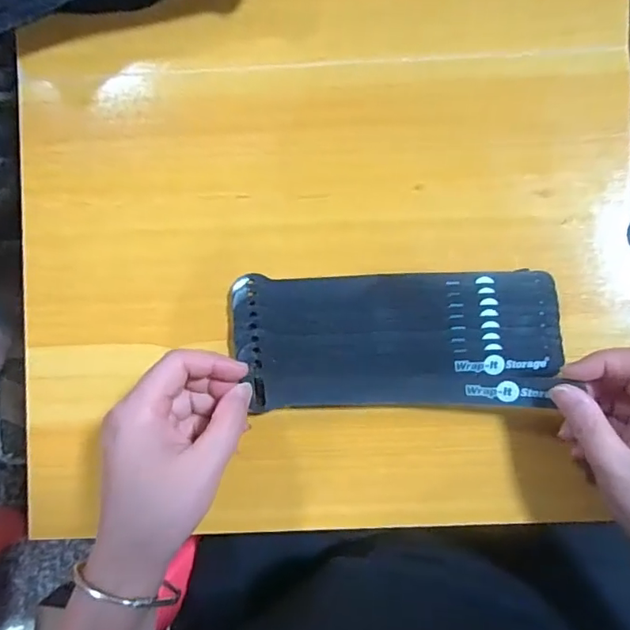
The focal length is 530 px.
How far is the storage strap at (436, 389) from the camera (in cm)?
31.4
